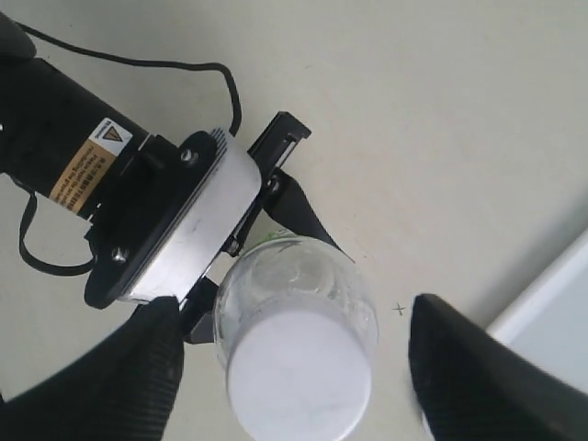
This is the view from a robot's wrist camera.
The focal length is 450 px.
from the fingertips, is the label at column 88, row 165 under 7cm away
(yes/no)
no

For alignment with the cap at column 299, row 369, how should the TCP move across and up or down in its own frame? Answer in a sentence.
For a straight-on approach to the cap at column 299, row 369, shift the end effector 0.0cm right and 0.9cm down.

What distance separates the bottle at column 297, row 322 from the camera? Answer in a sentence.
The camera is separated from the bottle at column 297, row 322 by 12.2cm.

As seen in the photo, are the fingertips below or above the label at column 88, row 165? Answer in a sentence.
The fingertips appear below the label at column 88, row 165 in the photo.

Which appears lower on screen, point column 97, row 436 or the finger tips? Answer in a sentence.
In the 2D image, point column 97, row 436 appears lower than the finger tips.

